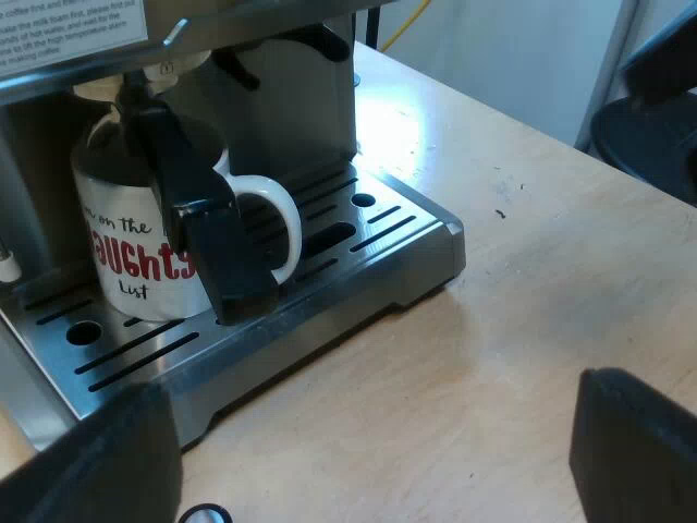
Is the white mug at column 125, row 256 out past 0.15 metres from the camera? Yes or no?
Yes.
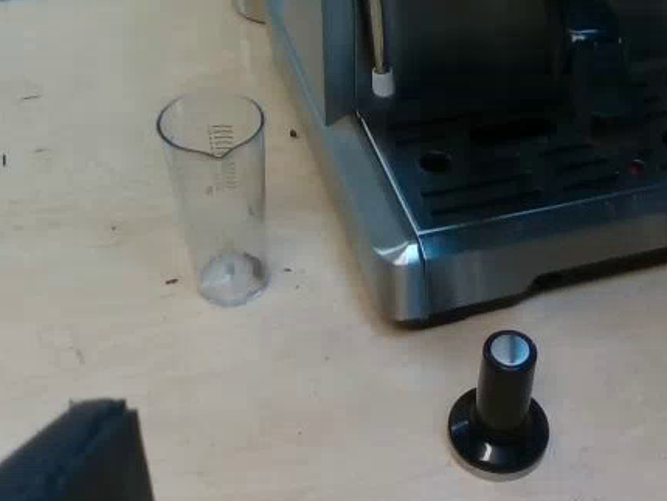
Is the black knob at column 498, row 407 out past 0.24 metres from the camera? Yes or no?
Yes.
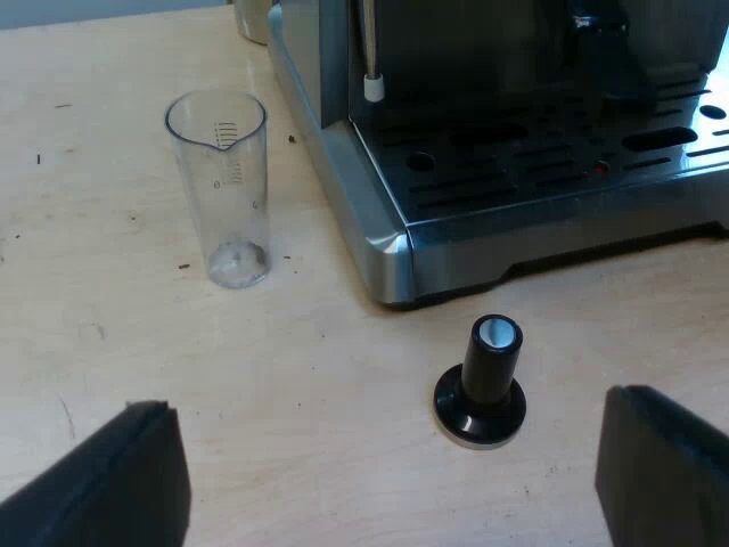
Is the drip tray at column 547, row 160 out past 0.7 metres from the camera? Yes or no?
No.
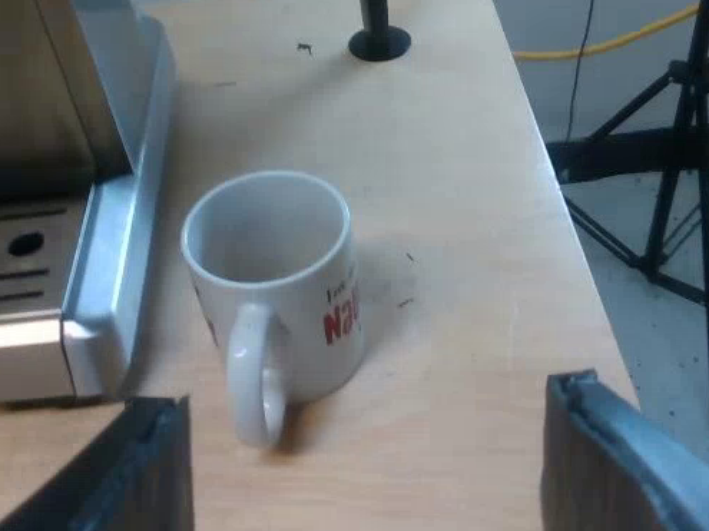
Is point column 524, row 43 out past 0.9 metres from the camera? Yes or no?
Yes.
